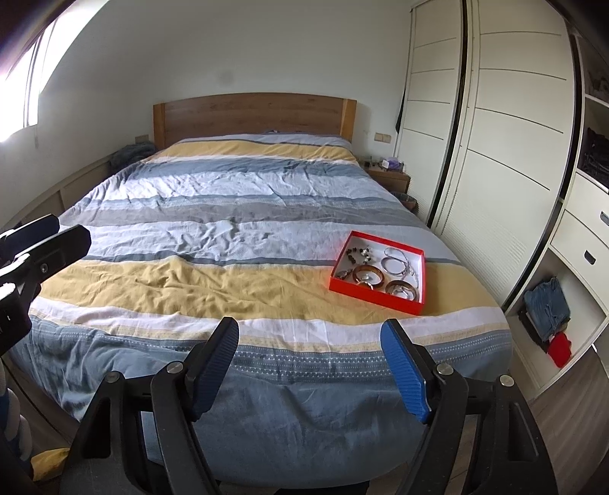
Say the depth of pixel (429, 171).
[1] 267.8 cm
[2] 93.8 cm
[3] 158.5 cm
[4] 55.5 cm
[3]
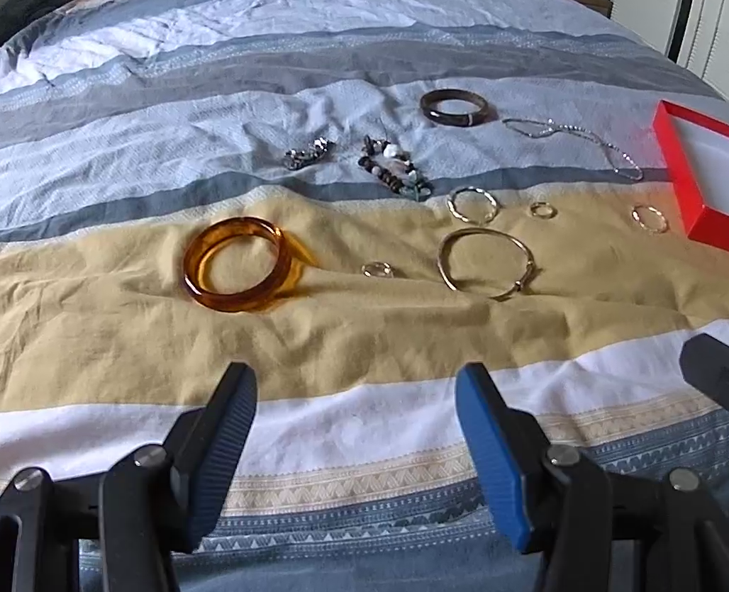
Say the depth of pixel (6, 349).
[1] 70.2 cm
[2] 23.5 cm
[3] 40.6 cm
[2]
